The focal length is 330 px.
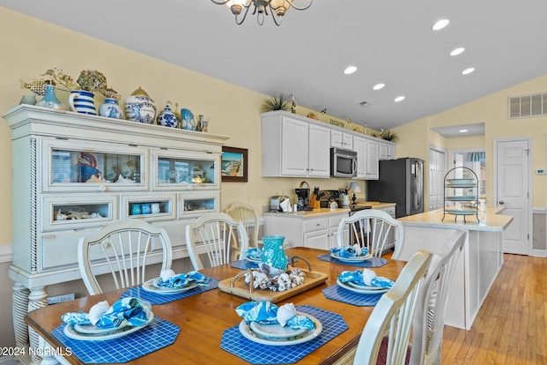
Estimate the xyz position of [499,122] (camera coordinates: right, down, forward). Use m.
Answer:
(4.19, -1.10, 6.01)

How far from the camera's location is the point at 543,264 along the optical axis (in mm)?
5093

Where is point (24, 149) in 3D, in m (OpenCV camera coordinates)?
(-1.49, -0.20, 1.96)

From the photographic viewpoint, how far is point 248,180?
3921 millimetres

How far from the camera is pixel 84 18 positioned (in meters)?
2.31

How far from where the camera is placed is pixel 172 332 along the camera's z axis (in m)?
1.06

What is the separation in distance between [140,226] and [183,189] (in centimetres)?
94

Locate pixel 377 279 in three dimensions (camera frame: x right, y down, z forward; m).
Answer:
(0.47, 0.43, 1.47)

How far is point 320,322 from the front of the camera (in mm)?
1109

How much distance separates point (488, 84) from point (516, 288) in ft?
11.3

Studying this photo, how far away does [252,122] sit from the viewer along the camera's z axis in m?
3.97

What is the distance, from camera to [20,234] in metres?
2.01

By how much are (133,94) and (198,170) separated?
805 millimetres

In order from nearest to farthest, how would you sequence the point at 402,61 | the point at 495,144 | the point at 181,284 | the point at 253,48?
the point at 181,284 < the point at 253,48 < the point at 402,61 < the point at 495,144

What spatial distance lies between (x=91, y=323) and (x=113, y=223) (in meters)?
0.73

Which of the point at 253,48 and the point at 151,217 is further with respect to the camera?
the point at 253,48

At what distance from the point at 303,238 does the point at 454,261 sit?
2528mm

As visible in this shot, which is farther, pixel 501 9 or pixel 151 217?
pixel 501 9

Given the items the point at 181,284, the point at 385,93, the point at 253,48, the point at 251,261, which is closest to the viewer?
the point at 181,284

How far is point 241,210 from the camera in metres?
3.76

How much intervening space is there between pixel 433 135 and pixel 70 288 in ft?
23.2

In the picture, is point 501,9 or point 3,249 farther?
point 501,9

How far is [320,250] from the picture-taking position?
234 cm
